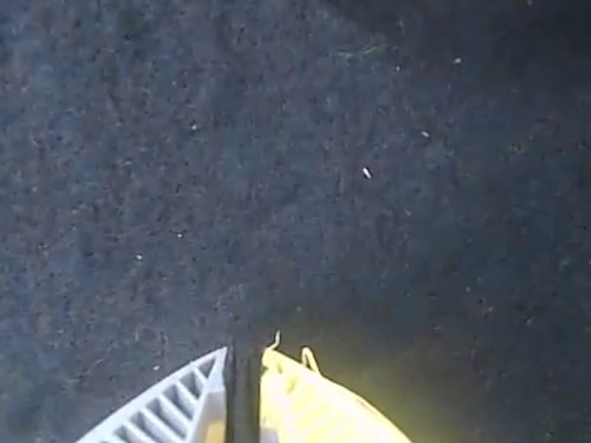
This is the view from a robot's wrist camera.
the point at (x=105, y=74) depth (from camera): 16.6 cm
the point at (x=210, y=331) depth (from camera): 15.5 cm
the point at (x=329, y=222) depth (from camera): 15.7 cm
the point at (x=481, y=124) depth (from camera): 15.8 cm
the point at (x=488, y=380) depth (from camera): 14.8 cm
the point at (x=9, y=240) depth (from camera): 16.2 cm
